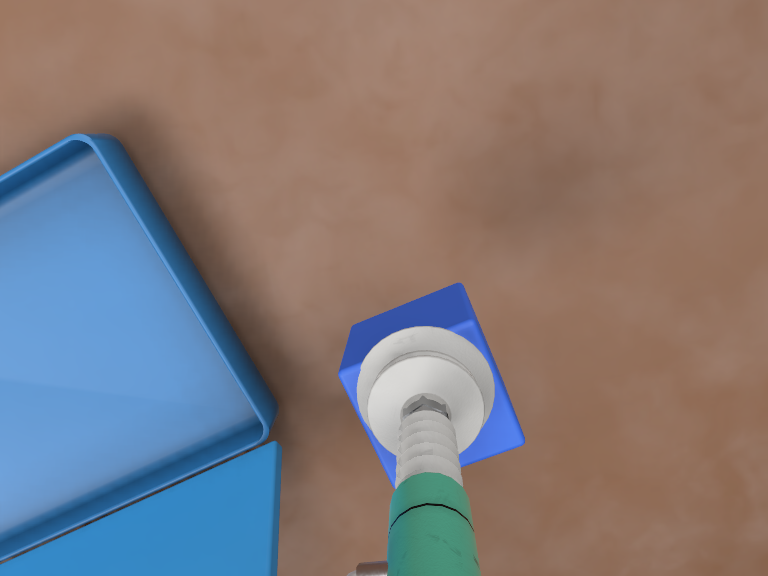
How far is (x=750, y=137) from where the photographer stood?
286 mm

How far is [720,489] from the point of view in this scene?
33.7 cm

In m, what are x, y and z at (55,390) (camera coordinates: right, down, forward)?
(-0.191, 0.060, 0.335)

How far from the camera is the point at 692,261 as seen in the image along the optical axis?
0.303 meters

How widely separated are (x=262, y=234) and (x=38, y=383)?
16.2 centimetres

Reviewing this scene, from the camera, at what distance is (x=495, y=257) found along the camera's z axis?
307mm

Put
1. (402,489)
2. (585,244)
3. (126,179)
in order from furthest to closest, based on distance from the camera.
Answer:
(585,244)
(126,179)
(402,489)

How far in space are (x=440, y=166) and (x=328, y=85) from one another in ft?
0.227

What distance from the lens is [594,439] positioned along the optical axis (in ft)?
1.090

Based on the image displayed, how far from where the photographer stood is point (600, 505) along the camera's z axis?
1.126ft

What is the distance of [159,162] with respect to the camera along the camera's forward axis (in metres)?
0.301

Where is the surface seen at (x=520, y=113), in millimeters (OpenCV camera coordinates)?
(68, -87, 287)

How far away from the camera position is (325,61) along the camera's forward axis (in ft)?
0.935

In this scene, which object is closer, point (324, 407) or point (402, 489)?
point (402, 489)

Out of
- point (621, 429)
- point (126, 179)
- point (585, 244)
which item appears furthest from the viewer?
point (621, 429)

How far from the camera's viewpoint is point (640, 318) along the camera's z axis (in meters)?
0.312

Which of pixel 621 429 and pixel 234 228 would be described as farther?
pixel 621 429

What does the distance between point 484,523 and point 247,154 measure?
255mm

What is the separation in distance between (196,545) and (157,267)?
0.143 metres

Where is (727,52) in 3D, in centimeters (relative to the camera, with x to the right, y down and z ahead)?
(16.5, -11.3, 27.6)

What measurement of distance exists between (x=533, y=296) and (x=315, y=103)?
0.153 meters

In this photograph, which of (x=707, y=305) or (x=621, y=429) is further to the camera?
(x=621, y=429)

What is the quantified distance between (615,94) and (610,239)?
72 mm
